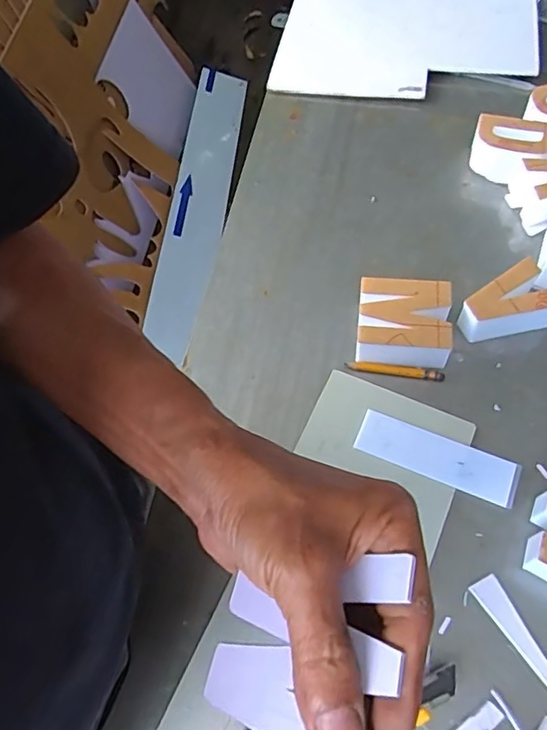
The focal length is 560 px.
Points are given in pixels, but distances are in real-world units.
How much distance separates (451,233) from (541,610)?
370 mm

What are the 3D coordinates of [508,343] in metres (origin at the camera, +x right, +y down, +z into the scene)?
(0.225, -0.021, 0.527)

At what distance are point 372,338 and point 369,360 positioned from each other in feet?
0.10

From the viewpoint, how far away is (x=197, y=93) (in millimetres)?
1706

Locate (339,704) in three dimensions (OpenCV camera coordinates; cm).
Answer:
(2.4, 12.1, 20.6)

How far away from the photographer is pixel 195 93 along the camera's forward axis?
1.72 m

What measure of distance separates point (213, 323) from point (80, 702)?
32.6cm

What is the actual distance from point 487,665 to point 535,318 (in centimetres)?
29.0

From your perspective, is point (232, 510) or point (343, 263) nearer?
point (232, 510)

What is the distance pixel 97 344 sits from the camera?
29.7cm

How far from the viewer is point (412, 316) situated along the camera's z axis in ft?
1.64

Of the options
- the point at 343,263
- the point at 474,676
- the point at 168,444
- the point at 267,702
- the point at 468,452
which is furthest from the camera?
the point at 343,263

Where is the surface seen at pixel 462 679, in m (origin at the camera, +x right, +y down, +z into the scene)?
(0.136, 0.226, 0.410)

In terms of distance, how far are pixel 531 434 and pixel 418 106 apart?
43.2cm

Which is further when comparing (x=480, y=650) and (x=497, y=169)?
(x=497, y=169)

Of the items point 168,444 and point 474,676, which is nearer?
point 168,444

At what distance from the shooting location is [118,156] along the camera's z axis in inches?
58.20

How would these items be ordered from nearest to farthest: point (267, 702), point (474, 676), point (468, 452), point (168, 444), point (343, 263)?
point (267, 702), point (168, 444), point (474, 676), point (468, 452), point (343, 263)

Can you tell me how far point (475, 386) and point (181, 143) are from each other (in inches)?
54.93

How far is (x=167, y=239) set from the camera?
5.024 ft

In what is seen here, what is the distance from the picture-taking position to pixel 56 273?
308 millimetres

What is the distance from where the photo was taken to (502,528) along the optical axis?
45.2cm

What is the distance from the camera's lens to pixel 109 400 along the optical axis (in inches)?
11.24
